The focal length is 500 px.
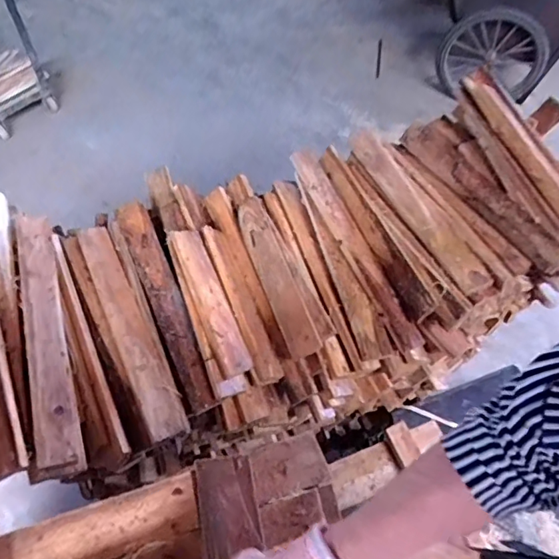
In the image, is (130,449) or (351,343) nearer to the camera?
(130,449)

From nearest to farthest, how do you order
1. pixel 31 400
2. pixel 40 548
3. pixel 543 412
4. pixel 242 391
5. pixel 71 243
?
pixel 543 412
pixel 40 548
pixel 31 400
pixel 242 391
pixel 71 243

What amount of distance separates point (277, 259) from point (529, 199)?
582 millimetres

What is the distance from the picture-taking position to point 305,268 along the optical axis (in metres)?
1.096

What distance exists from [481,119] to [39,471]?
1.252 meters

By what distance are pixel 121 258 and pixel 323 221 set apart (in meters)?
0.460

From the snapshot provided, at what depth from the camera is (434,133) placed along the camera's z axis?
1.316m

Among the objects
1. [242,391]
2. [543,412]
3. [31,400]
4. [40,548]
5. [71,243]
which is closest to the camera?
[543,412]

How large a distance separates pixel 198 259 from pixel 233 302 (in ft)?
0.393

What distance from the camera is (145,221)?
113.6 centimetres

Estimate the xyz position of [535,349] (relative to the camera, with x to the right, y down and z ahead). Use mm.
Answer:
(1223, 333, 2399)

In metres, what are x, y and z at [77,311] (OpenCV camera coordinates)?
(-0.404, 0.063, 1.004)

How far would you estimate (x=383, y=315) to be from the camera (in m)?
1.038

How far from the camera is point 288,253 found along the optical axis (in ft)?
3.621

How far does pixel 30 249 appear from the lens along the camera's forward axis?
3.333 ft

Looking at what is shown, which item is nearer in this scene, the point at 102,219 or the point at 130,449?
the point at 130,449

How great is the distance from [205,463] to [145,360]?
424mm

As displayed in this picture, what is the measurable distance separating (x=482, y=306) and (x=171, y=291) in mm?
624

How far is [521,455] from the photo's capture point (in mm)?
345

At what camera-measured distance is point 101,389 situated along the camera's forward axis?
3.004 ft

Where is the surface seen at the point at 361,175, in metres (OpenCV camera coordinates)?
(0.204, -0.261, 1.254)

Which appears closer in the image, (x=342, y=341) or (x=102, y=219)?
(x=342, y=341)

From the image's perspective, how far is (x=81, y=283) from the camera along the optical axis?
3.443 feet
